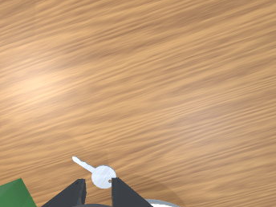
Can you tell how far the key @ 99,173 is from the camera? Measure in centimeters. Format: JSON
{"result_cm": 21.4}
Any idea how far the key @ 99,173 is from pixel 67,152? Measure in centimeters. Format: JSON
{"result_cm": 4.0}
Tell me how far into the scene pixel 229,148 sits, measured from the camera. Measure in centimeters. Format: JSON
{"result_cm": 22.5}
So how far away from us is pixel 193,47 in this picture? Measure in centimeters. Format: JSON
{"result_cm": 21.5}
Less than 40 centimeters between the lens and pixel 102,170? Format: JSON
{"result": true}
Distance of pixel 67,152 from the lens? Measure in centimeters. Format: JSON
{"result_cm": 21.3}
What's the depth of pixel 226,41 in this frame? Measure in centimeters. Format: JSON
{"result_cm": 21.7}
